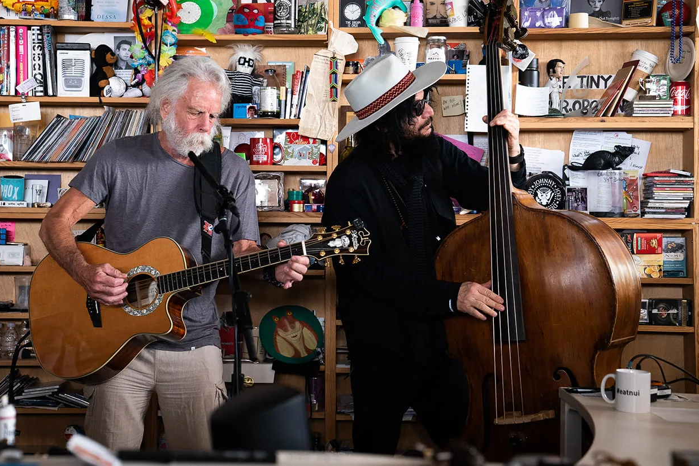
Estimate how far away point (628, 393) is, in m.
1.492
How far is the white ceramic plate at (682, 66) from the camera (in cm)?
318.6
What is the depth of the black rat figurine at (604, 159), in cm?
322.3
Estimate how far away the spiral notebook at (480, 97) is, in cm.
329.9
